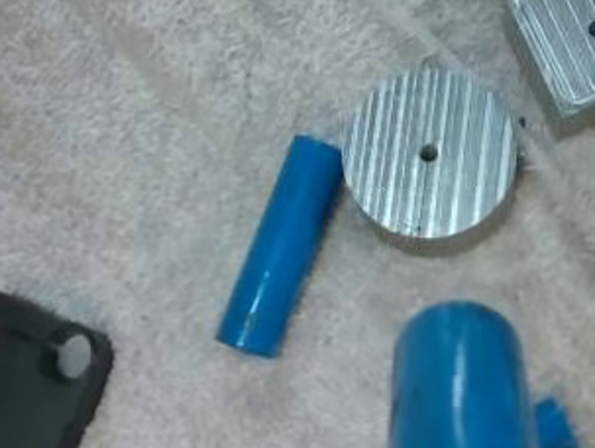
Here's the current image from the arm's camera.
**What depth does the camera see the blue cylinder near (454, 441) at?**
12 centimeters

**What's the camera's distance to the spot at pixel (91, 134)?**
38 centimeters

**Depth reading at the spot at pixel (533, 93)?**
36 centimeters

